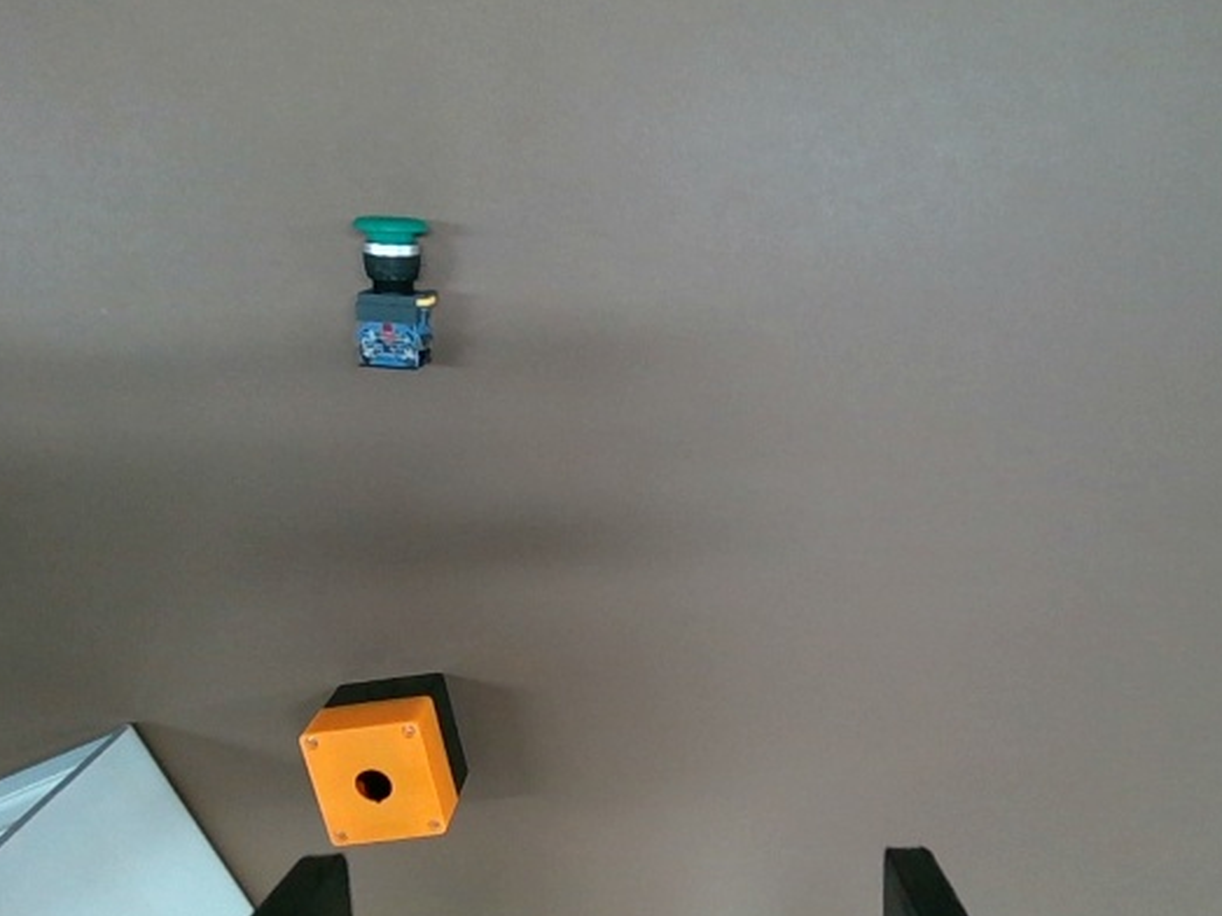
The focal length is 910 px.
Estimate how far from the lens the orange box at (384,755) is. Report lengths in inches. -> approximately 20.9in
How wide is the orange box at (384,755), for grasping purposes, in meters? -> approximately 0.090m
